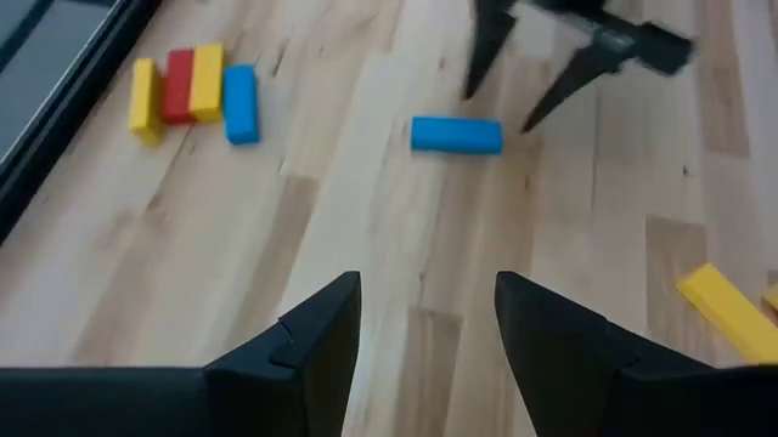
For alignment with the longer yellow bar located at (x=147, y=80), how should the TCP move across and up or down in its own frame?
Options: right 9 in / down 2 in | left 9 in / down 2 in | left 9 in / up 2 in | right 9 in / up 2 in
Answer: left 9 in / up 2 in
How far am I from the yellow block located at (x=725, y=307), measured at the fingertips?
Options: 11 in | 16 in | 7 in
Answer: 11 in
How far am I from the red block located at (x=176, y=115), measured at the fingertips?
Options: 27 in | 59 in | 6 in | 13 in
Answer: 13 in
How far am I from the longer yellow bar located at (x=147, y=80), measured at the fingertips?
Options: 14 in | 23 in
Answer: 14 in
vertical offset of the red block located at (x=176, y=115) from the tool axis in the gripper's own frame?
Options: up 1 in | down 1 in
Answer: up 1 in
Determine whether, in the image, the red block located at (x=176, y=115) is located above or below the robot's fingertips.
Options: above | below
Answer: above
